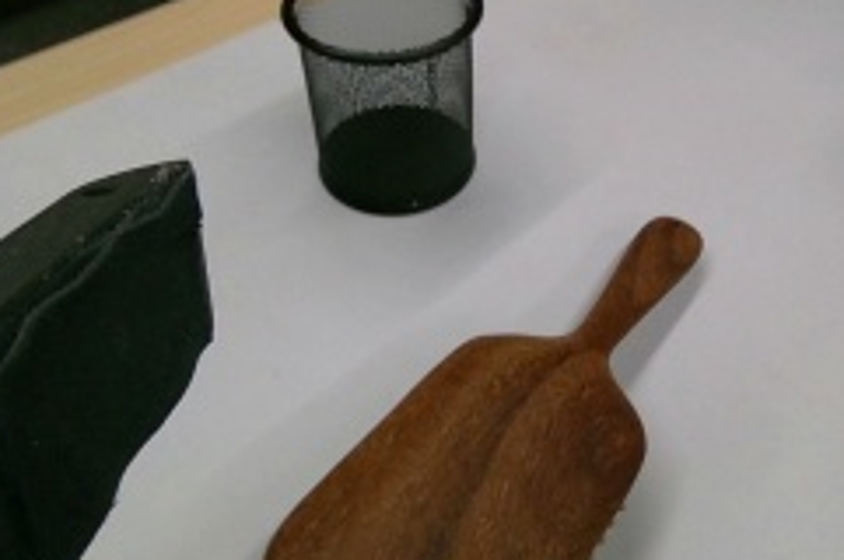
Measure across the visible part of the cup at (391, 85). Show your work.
True span ≈ 7.4 cm
Edges: (306, 85), (471, 85)
Apparent span = 471 - 306 = 165 px
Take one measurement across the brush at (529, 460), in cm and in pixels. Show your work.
True span ≈ 8.0 cm
Edges: (437, 369), (603, 534)
Apparent span = sqrt((603 - 437)^2 + (534 - 369)^2) = 234 px
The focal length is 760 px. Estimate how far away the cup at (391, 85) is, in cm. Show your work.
Depth = focal length * true span / apparent span = 760 * 7.4 / 165 = 34.1 cm
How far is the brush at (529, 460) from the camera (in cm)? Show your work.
Depth = focal length * true span / apparent span = 760 * 8.0 / 234 = 26.0 cm
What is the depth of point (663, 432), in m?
0.31
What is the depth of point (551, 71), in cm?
47.6
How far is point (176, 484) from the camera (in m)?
0.28
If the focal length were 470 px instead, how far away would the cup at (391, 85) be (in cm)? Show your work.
Depth = focal length * true span / apparent span = 470 * 7.4 / 165 = 21.1 cm
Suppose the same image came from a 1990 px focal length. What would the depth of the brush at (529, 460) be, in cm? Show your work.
Depth = focal length * true span / apparent span = 1990 * 8.0 / 234 = 68.0 cm
